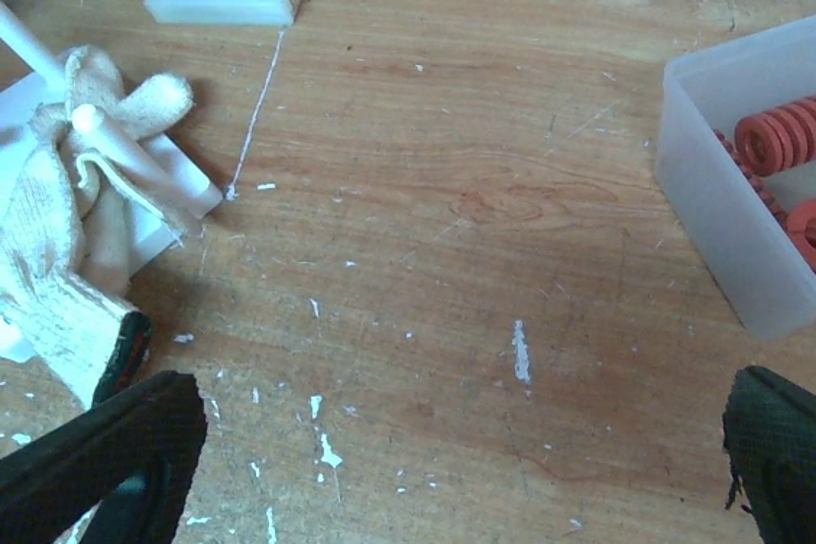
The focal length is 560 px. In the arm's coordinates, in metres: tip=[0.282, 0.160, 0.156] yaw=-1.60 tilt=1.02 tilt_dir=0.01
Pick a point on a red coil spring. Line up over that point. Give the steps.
Red coil spring: at (779, 139)
Where the gripper would land: (495, 482)
Gap right in the image ≈ 0.131 m
Gap up in the image ≈ 0.133 m
Image right, in the arm's axes = (cos(yaw), sin(yaw)) = (cos(-1.60), sin(-1.60)) = (-0.029, -1.000)
Image up, in the arm's axes = (-sin(yaw), cos(yaw)) = (1.000, -0.029)
Move = gap right × image right + gap up × image up = 0.131 × (-0.029, -1.000) + 0.133 × (1.000, -0.029) = (0.129, -0.135) m
New position = tip + move = (0.282, 0.160) + (0.129, -0.135) = (0.411, 0.025) m
Length of the move = √(0.129² + (-0.135)²) = 0.187 m
Lined up before moving (within 0.02 m)? 0.187 ≥ 0.02, so no
